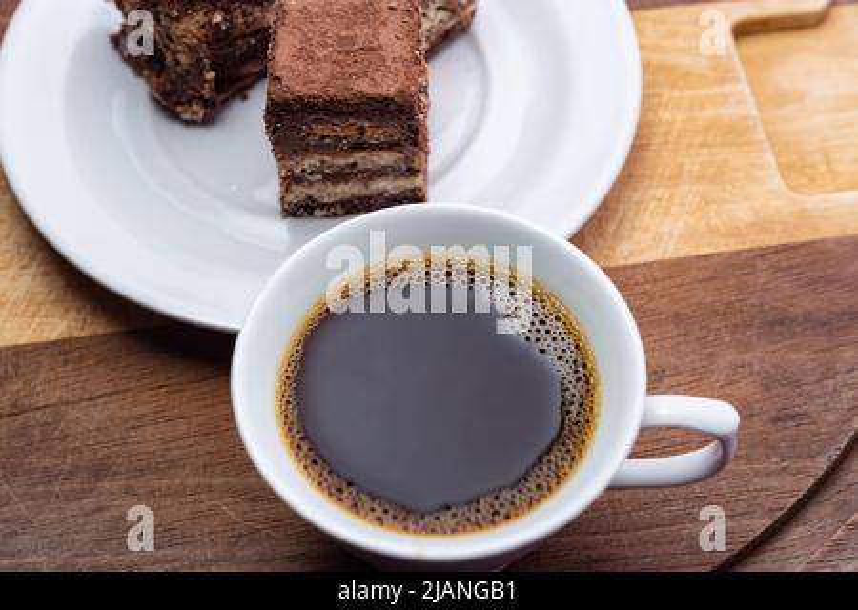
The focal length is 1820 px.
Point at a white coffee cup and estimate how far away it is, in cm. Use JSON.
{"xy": [595, 326], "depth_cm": 40.1}
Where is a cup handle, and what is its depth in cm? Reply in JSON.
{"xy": [691, 462], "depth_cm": 39.6}
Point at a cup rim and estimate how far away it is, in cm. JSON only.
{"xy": [407, 540], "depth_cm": 37.3}
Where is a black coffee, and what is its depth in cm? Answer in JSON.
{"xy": [439, 406], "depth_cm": 39.9}
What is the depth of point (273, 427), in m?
0.391
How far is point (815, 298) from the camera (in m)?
0.461
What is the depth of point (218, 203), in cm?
49.1
